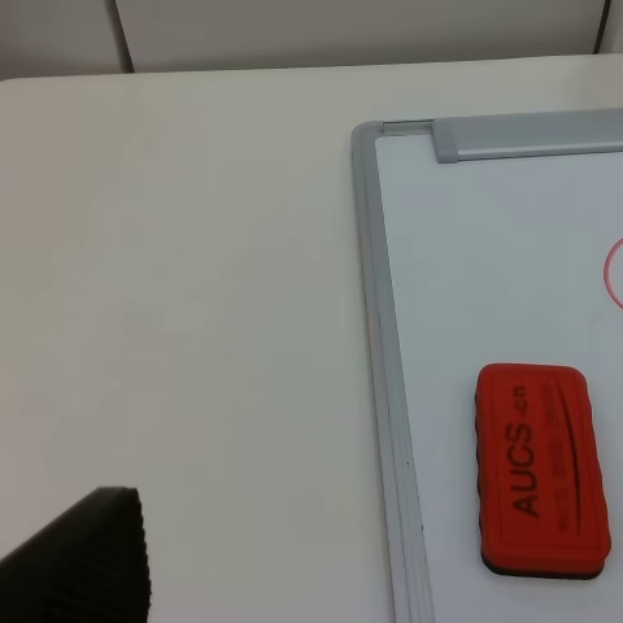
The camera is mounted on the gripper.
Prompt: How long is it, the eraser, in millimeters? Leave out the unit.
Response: 109

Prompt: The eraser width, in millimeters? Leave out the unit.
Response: 57

